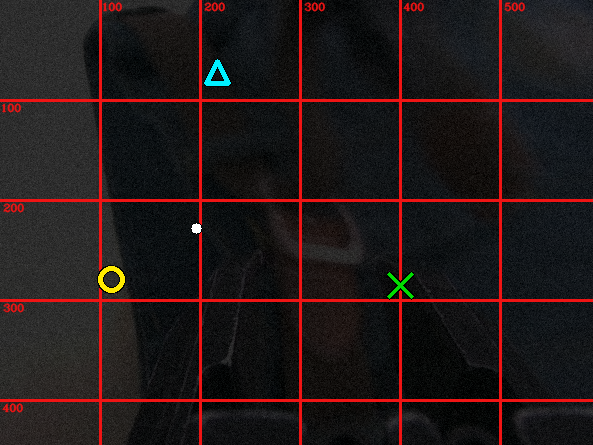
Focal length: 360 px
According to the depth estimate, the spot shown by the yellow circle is 139 mm from the camera.
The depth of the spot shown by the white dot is 150 mm.
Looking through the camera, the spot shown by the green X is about 84 mm away.
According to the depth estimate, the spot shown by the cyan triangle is 189 mm from the camera.
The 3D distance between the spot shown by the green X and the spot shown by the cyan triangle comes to 154 mm.
